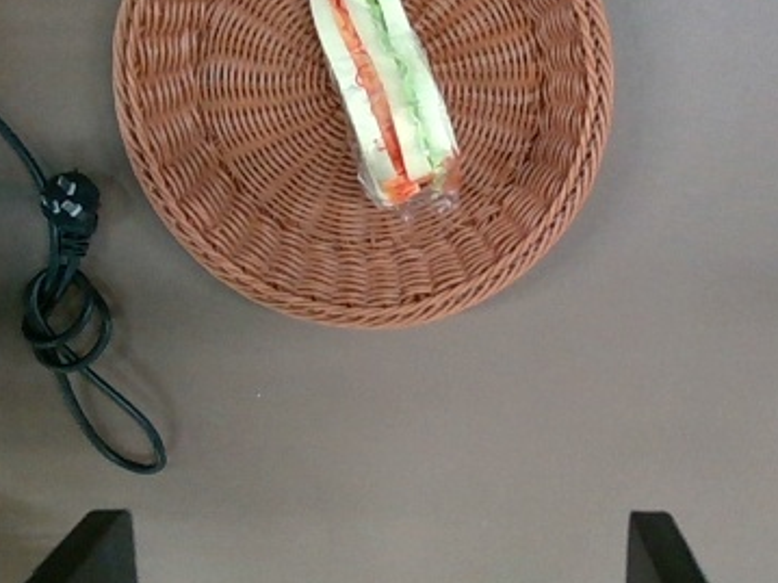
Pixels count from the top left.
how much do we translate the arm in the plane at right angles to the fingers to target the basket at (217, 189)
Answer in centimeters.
13.5 centimeters left, 3.2 centimeters up
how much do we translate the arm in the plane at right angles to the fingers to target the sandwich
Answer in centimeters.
2.2 centimeters left, 9.6 centimeters up
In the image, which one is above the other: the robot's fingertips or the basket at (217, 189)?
The basket at (217, 189)
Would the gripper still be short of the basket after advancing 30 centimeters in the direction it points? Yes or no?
Yes
